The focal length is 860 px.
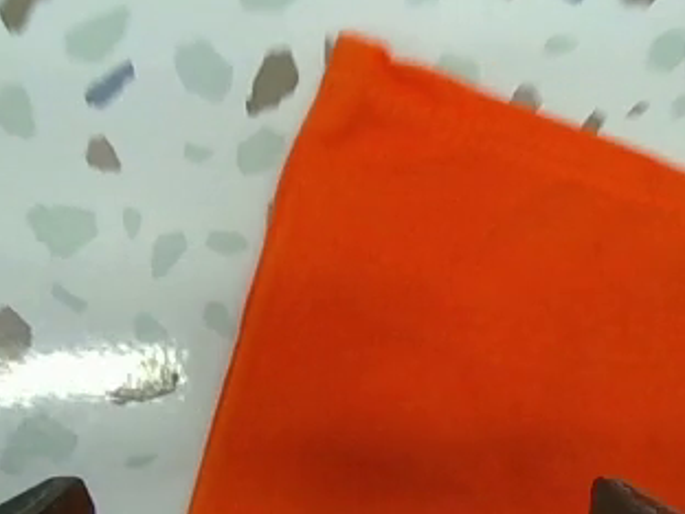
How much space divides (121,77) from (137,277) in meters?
0.06

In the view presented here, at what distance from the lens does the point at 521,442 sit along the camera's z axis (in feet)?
0.77

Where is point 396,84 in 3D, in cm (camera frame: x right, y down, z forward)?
(1.5, -4.8, 24.8)

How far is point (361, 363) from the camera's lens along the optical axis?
0.779ft

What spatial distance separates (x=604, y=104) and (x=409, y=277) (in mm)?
76

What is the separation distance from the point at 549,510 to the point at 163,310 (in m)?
0.12

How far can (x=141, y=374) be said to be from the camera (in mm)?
241

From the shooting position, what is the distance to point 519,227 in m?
0.24

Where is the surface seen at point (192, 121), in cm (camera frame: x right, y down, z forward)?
(-4.2, -3.7, 25.0)

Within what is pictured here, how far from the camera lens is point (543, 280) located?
239mm

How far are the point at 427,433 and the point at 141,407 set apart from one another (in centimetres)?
8.0

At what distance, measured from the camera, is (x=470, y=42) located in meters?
0.25

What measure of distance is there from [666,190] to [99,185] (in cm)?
16.1

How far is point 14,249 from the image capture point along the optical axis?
0.25 metres

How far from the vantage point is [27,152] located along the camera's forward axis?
0.25 m

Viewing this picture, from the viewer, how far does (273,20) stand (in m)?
0.25

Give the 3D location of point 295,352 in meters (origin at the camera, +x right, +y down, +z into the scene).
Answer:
(-0.013, 0.027, 0.239)

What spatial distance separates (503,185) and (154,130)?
0.327ft
